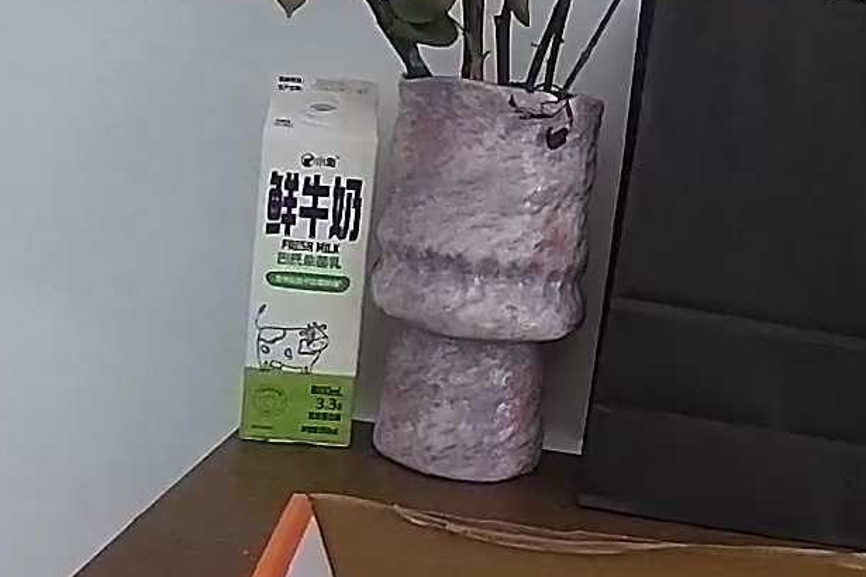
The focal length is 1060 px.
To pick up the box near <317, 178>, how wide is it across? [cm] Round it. That'd be about 7 cm.
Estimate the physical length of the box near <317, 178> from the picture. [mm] 230 mm or so.
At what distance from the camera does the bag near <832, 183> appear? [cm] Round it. Maybe 57 cm.
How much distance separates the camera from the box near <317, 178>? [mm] Looks like 641 mm.
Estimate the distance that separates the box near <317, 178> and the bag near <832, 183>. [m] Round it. Around 0.31 m, point to point.
